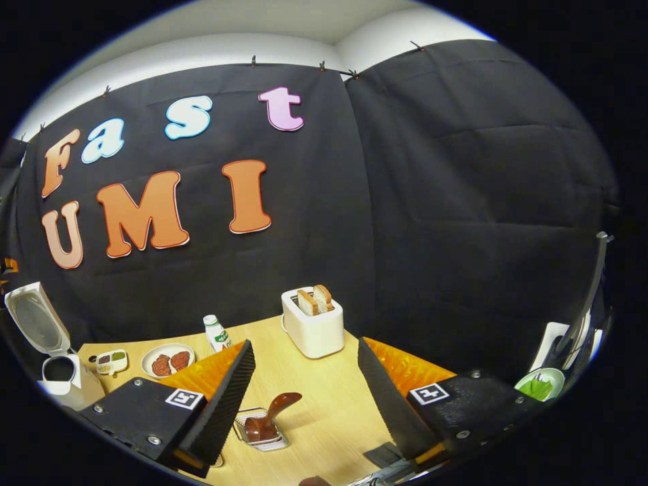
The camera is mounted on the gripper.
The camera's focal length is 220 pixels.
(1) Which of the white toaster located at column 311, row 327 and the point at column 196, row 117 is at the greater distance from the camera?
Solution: The point at column 196, row 117.
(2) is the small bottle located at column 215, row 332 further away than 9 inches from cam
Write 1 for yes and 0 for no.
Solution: 1
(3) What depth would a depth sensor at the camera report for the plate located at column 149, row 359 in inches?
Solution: 17.3 inches.
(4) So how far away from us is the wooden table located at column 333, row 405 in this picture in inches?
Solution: 13.3 inches.
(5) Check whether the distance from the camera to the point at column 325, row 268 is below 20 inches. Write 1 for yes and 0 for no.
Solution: 0
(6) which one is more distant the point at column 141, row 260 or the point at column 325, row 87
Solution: The point at column 325, row 87.
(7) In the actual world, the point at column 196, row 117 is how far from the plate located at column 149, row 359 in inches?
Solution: 39.9 inches.
